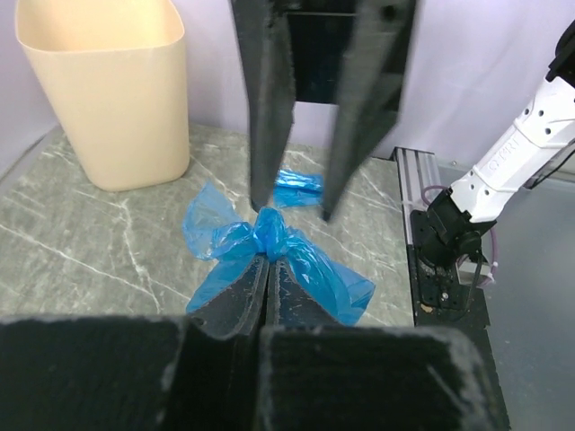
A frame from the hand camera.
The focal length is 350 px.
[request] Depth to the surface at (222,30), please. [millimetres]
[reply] About 652 mm
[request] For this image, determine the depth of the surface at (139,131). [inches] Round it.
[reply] About 21 in
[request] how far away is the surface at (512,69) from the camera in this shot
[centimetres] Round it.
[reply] About 65 cm
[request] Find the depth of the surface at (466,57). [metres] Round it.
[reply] About 0.64 m
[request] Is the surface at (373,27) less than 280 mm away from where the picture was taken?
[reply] Yes
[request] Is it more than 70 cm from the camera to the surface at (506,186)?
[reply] No
